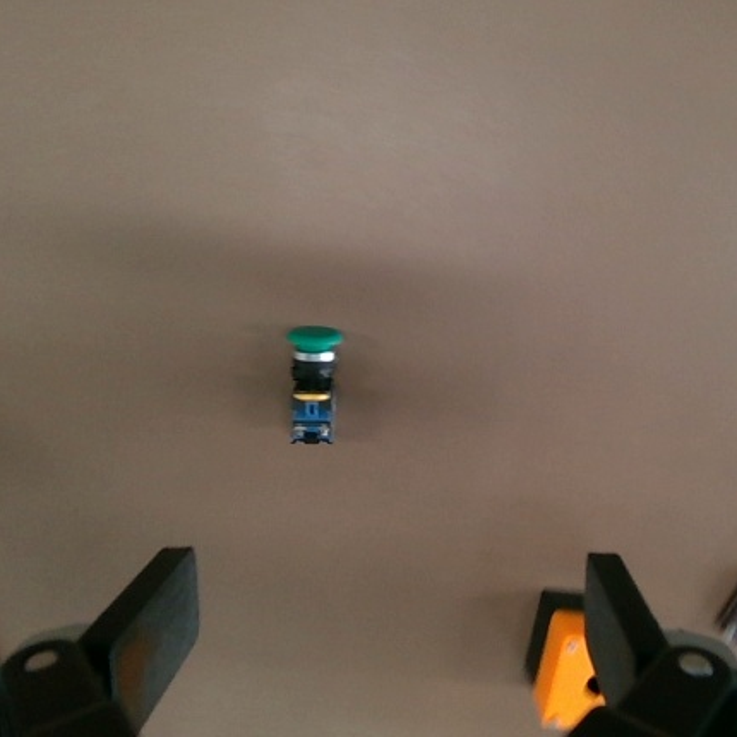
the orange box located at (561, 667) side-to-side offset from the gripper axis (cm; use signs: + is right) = 10.4
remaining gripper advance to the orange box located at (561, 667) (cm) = 30.7
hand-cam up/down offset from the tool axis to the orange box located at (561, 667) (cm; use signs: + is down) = 23.3
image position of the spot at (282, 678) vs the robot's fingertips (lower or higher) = lower
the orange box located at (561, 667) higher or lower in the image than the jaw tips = lower
